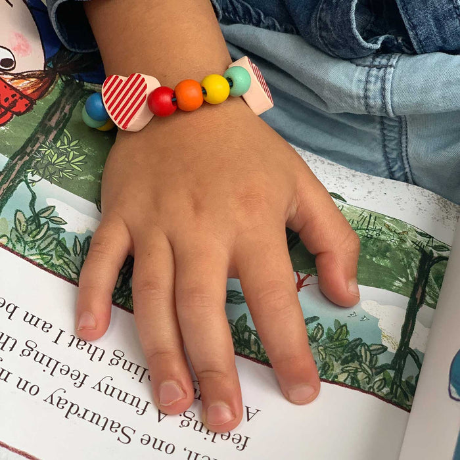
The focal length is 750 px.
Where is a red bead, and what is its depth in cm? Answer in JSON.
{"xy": [161, 102], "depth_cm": 26.8}
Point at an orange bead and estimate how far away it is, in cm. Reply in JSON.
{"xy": [188, 95], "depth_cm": 26.7}
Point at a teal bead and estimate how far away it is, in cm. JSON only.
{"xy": [238, 80], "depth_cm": 27.4}
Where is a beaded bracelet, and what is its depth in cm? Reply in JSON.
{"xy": [166, 100], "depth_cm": 26.8}
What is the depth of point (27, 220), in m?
0.27
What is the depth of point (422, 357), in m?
0.25
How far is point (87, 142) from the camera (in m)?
0.29
